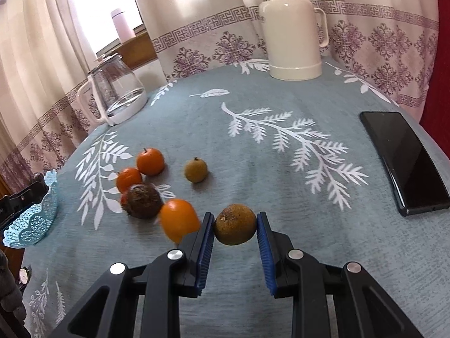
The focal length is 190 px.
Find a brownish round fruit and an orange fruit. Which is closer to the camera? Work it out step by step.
Brownish round fruit: at (235, 228), depth ≈ 10.5 cm
Orange fruit: at (179, 220), depth ≈ 15.7 cm
Comparison: 10.5 < 15.7
Answer: brownish round fruit
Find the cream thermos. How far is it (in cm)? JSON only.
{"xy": [292, 28], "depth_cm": 29.6}
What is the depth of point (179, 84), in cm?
53.0
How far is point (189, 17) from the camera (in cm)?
47.8
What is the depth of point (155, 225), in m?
0.194
